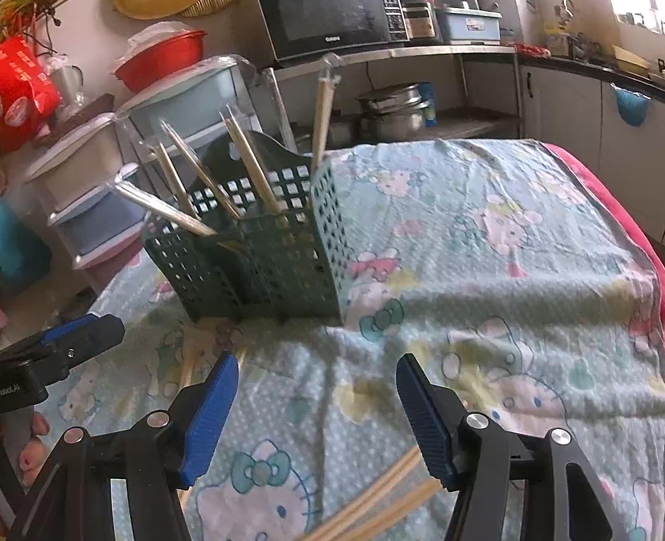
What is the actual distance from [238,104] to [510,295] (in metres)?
0.813

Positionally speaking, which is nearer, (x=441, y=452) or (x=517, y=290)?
(x=441, y=452)

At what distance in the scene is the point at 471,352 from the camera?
20.2 centimetres

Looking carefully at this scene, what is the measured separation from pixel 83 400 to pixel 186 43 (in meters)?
0.835

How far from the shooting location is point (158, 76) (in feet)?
1.956

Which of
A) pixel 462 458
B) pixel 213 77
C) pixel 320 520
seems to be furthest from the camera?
pixel 213 77

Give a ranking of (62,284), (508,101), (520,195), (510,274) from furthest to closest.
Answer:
(508,101) → (62,284) → (520,195) → (510,274)

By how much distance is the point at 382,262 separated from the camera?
306 millimetres

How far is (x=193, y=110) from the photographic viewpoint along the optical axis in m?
0.665

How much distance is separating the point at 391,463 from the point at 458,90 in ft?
5.707

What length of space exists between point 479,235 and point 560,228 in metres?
0.109

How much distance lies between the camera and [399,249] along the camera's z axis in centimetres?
31.6

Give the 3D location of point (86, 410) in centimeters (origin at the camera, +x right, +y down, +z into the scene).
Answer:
(-26.2, 14.8, 22.4)

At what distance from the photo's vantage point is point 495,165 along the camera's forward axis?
0.429 meters

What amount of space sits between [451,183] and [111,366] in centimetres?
50.0

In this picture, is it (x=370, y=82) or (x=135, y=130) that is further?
(x=370, y=82)

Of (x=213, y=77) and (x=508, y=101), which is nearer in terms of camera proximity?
(x=213, y=77)

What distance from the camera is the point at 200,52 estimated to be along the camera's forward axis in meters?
0.648

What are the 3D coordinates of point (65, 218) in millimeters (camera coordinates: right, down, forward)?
(-737, -156, 610)

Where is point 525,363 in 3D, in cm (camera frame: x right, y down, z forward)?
(13.9, 6.5, 18.2)

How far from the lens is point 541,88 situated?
969 mm

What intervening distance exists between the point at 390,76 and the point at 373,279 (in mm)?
1274

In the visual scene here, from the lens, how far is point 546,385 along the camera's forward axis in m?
0.164
